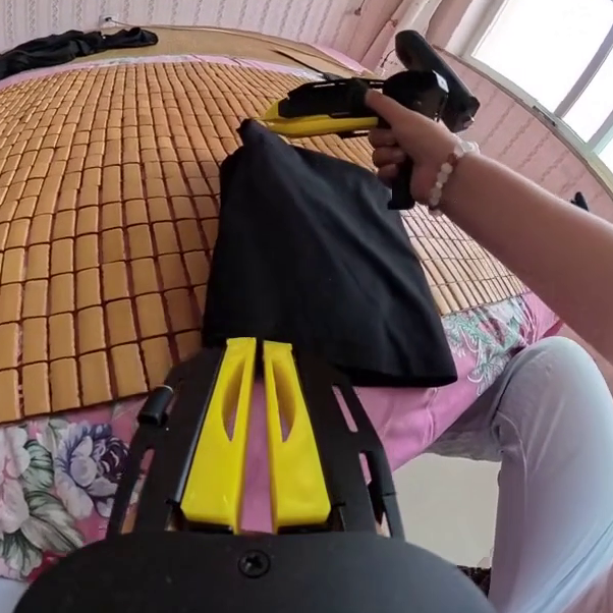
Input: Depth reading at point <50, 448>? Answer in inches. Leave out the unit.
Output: 4.9
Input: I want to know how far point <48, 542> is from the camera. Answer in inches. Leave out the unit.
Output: 3.6
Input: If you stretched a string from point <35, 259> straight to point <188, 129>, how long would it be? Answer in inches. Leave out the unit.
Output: 12.2
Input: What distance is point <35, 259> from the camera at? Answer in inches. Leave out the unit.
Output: 7.1
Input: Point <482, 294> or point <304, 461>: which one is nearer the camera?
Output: point <304, 461>
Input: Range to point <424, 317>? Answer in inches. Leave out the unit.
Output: 11.4
